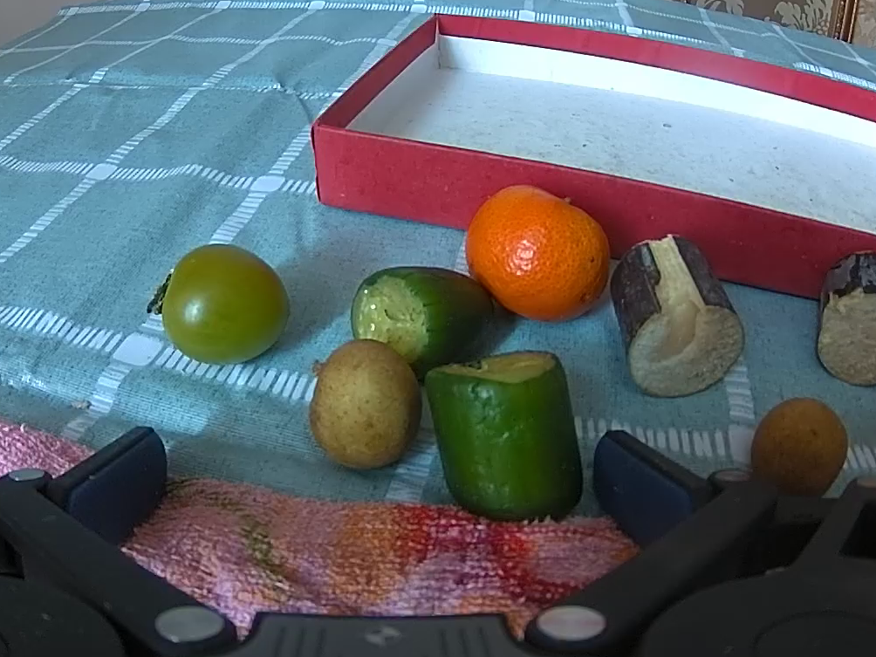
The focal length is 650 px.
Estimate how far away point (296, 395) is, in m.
0.175
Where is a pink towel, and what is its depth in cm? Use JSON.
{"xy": [347, 548], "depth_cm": 11.9}
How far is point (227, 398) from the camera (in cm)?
17.3
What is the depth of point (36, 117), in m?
0.348
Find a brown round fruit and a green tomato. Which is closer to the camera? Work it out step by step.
Brown round fruit: pixel (366, 401), depth ≈ 14.2 cm
Green tomato: pixel (225, 304), depth ≈ 16.9 cm
Compare the depths: 14.2 < 16.9
Closer: brown round fruit
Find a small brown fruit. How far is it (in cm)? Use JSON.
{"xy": [798, 448], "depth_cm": 12.9}
